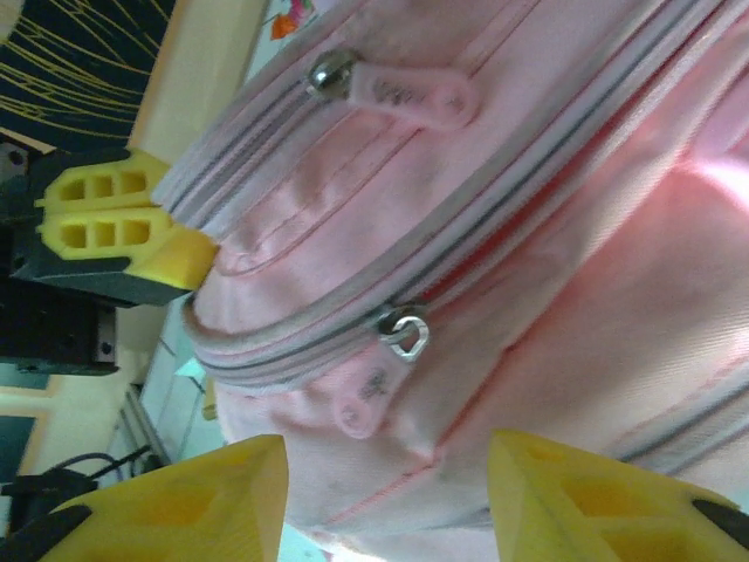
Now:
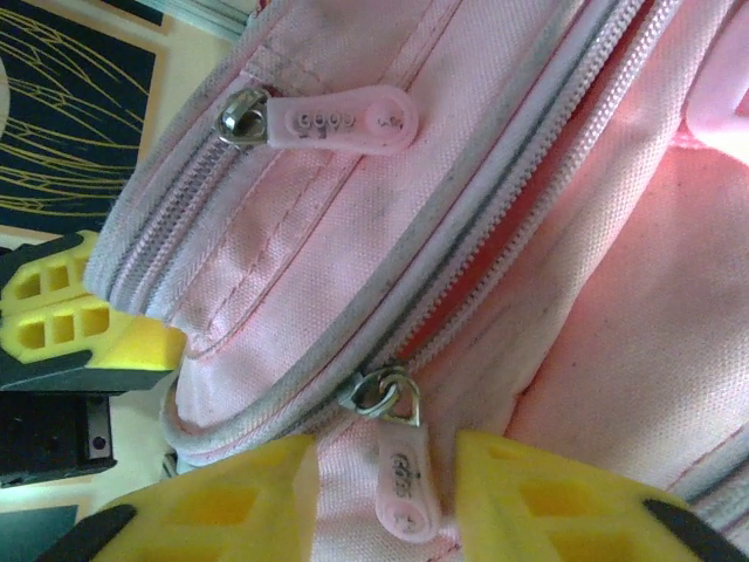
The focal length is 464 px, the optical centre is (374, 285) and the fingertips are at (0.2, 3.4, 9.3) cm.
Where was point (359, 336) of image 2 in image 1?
[394, 274]
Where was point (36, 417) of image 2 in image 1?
[58, 313]
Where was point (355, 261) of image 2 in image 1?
[399, 215]
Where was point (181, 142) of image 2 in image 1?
[273, 84]
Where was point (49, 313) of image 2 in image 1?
[92, 217]
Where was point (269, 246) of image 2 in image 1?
[324, 190]
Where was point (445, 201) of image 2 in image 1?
[485, 179]
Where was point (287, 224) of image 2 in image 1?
[343, 174]
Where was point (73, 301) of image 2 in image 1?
[117, 210]
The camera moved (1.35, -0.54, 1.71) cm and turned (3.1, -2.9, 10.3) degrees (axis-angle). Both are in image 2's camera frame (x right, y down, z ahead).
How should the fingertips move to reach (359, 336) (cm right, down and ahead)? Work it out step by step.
Same point in image 1: (394, 274)
Lens distortion: small
Corrected for the turn = (394, 274) rotated by (-3.1, 2.9, -10.3) degrees = (417, 293)
Disparity in x = 417 - 359 = 58 px
Pixels from centre = 417 - 374 = 43 px
Depth = (focal length * move right - pixels from centre * move ahead) / disparity = (464 * 1.35 - 43 * 1.71) / 58 = (626.4 - 73.53) / 58 = 552.87 / 58 = 9.5 cm
Right of the camera = (x - centre x) * depth / focal length = (359 - 374) * 9.5 / 464 = -0.3 cm
Down from the camera = (y - centre y) * depth / focal length = (336 - 285) * 9.5 / 464 = 1.0 cm
Offset = (right, down, depth) - fingertips = (-0.3, 1.0, 9.5) - (0.2, 3.4, 9.3) = (-0.5, -2.4, 0.2) cm
If I closed now, would that point be between the fingertips? no
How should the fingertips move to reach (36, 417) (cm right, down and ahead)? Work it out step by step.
Same point in image 1: (58, 313)
Lens distortion: small
Corrected for the turn = (58, 313) rotated by (-3.1, 2.9, -10.3) degrees = (101, 390)
Disparity in x = 101 - 36 = 65 px
Pixels from centre = 101 - 374 = -273 px
Depth = (focal length * move right - pixels from centre * move ahead) / disparity = (464 * 1.35 - (-273) * 1.71) / 65 = (626.4 - (-466.83)) / 65 = 1093.23 / 65 = 16.8 cm
Right of the camera ≈ -12.4 cm
Down from the camera ≈ 4.8 cm
Offset = (right, down, depth) - fingertips = (-12.4, 4.8, 16.8) - (0.2, 3.4, 9.3) = (-12.6, 1.4, 7.5) cm
If I closed now, would that point be between the fingertips? no
